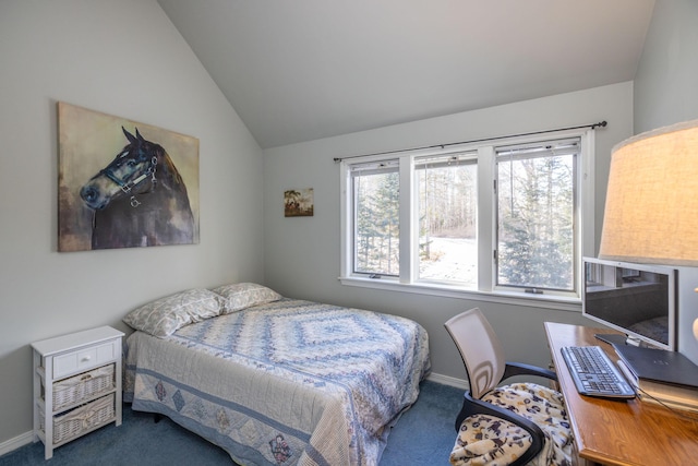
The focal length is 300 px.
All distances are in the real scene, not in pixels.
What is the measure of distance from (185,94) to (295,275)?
85.8 inches

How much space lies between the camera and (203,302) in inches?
106

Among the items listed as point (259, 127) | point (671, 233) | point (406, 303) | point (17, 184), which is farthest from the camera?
point (259, 127)

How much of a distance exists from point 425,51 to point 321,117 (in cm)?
122

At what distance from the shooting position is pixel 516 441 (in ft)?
3.97

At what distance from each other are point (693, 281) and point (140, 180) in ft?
11.5

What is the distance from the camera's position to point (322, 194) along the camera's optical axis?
3.38 metres

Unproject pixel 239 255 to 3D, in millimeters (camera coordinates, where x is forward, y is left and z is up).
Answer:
(3516, 1274, -266)

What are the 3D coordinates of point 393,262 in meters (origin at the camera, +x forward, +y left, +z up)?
(3.08, -0.45, -0.30)

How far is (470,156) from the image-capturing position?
104 inches

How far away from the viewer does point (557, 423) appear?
1361 millimetres

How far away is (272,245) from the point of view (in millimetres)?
3777

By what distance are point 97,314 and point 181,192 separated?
1199mm

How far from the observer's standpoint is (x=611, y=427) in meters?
0.89

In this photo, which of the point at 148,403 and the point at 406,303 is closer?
the point at 148,403

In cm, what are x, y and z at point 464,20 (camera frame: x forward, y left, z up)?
(204, -78, 144)

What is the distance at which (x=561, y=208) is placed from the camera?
2.34 metres

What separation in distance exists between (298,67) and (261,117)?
86 cm

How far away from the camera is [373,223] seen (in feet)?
10.4

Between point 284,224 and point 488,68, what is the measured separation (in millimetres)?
2568

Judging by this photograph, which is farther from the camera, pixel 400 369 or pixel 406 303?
pixel 406 303

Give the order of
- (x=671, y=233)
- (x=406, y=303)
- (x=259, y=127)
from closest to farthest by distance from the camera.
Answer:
1. (x=671, y=233)
2. (x=406, y=303)
3. (x=259, y=127)
